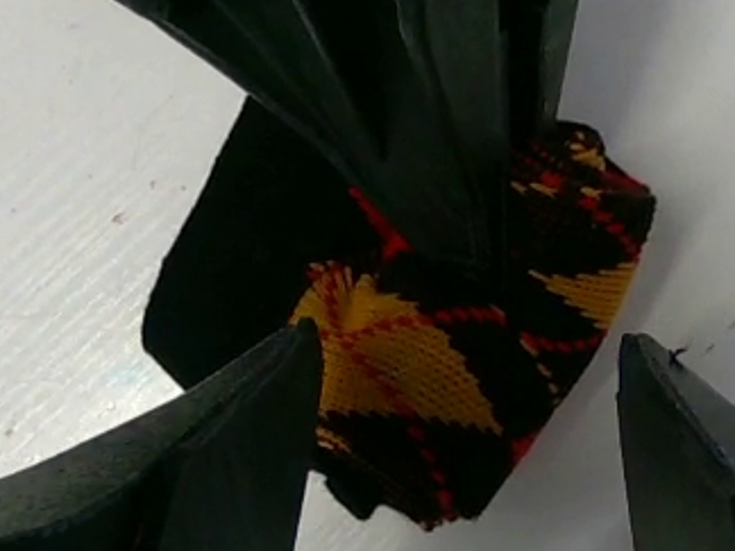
Q: What's the as-the-crow-flies distance from the argyle sock at column 463, row 341 to the surface at column 178, row 416 (millimetres)? Tell me briefly.
A: About 82 millimeters, straight-line.
Q: Which has the larger distance to the camera, the surface at column 398, row 361 or the surface at column 17, row 87? Answer in a sentence.
A: The farther one is the surface at column 17, row 87.
Q: Now find how far the surface at column 17, row 87 is from the surface at column 80, row 78. Report lengths in millimetres. Tell me briefly.
A: Estimated: 16 millimeters.
Q: From this vantage point, how far off is the surface at column 80, row 78 (millimetres)? Tell me briefly.
A: Approximately 236 millimeters.
Q: Based on this photo, what's the distance between the surface at column 307, row 341 and the surface at column 708, row 370 (millimetres)? Answer in a sentence.
A: It's about 110 millimeters.
Q: So which is further, the argyle sock at column 463, row 341 or the surface at column 178, row 416? Answer in a sentence.
A: I'd go with the argyle sock at column 463, row 341.
Q: The surface at column 708, row 370 — depth (millimetres)? Tell me briefly.
A: Roughly 204 millimeters from the viewpoint.
